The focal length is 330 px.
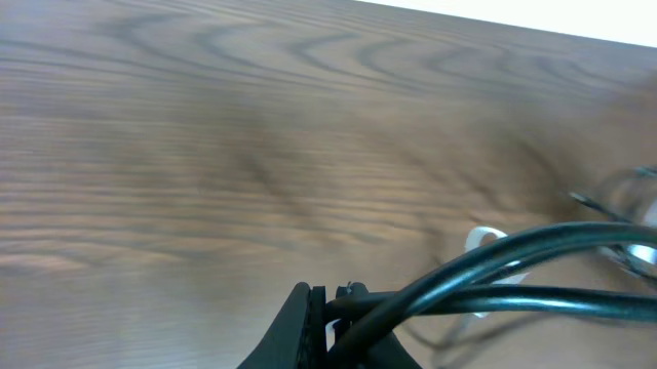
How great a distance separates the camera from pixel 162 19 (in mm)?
378

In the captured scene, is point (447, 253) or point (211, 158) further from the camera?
point (447, 253)

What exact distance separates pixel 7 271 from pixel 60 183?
7.7 cm

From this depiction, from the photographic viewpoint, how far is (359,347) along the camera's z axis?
6.8 cm

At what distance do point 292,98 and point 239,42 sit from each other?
0.310ft

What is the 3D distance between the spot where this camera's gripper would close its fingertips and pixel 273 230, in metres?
0.245

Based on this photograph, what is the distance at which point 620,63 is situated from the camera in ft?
2.085

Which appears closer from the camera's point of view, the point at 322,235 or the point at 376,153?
the point at 322,235

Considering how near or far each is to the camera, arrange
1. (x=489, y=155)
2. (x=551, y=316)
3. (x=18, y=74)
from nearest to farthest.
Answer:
1. (x=18, y=74)
2. (x=551, y=316)
3. (x=489, y=155)

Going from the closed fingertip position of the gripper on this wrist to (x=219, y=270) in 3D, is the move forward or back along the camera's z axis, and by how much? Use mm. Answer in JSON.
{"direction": "forward", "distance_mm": 210}

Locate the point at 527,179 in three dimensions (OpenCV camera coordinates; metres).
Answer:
(0.271, -0.007, 0.458)

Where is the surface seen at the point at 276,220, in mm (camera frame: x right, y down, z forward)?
(-55, 36, 337)

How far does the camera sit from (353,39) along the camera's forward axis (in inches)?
17.82

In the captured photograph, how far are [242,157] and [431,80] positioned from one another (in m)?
0.289

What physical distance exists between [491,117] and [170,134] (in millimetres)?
422

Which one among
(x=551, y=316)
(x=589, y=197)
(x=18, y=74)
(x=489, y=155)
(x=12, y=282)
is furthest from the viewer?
(x=589, y=197)

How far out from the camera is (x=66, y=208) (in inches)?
11.28

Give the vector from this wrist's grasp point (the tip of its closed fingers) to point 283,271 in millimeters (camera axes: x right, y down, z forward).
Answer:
(-45, 50, 227)

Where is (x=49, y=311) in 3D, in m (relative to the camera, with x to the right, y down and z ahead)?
(-0.221, 0.099, 0.259)

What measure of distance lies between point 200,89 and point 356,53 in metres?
0.208

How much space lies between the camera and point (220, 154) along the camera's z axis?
1.127ft

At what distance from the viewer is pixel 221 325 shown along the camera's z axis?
291 mm

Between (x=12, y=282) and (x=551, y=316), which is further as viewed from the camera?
(x=551, y=316)

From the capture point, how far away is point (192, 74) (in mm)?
365

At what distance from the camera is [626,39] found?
0.664m

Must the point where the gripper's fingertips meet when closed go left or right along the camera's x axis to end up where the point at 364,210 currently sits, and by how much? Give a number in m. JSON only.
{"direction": "right", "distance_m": 0.038}

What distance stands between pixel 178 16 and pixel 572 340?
0.600m
